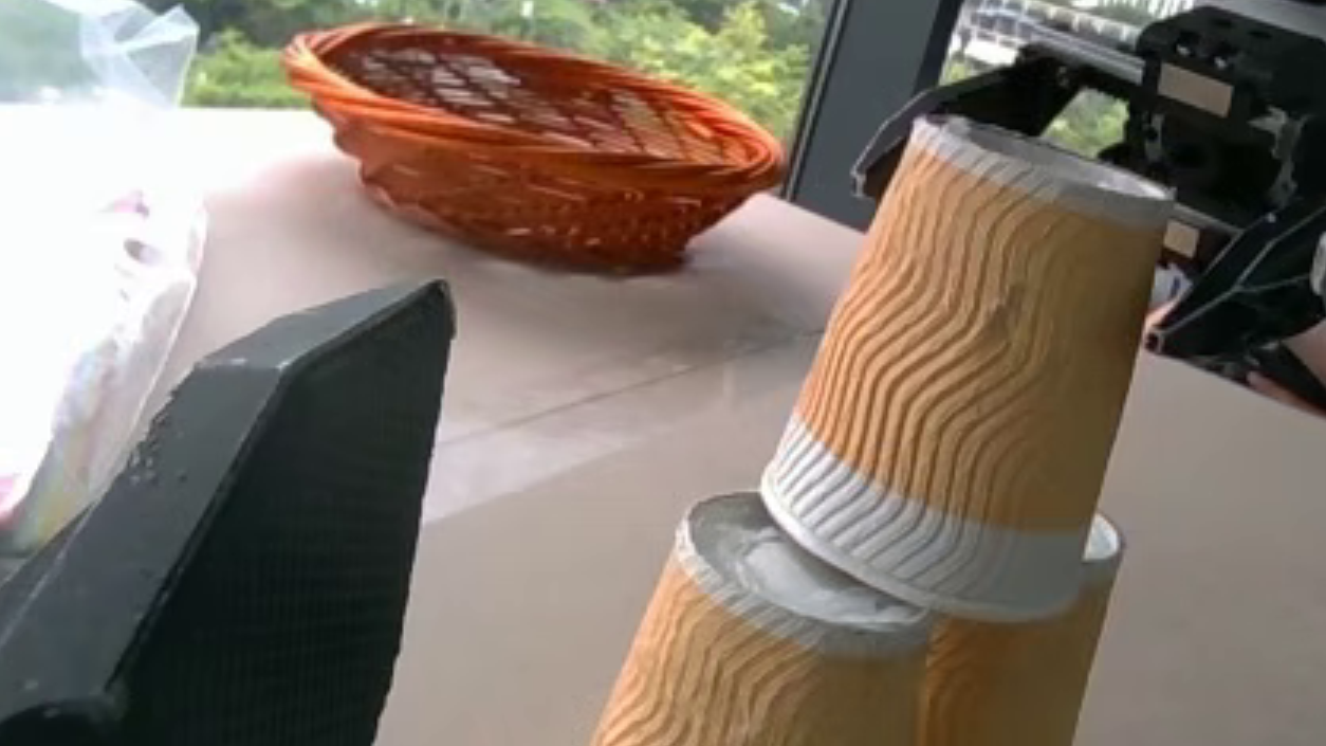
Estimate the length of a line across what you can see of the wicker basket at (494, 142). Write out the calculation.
Physical span ≈ 20.9 cm
Edges: (308, 96), (736, 203)
Apparent span = √((736 - 308)² + (203 - 96)²) = 441 px
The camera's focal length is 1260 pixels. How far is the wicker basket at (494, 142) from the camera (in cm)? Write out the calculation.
Distance = focal length × physical span / apparent span = 1260 × 20.9 / 441 = 59.7 cm
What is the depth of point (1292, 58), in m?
0.27
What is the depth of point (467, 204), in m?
0.59
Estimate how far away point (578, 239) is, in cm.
61.0
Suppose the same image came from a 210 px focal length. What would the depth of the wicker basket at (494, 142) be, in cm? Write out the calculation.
Distance = focal length × physical span / apparent span = 210 × 20.9 / 441 = 10.0 cm
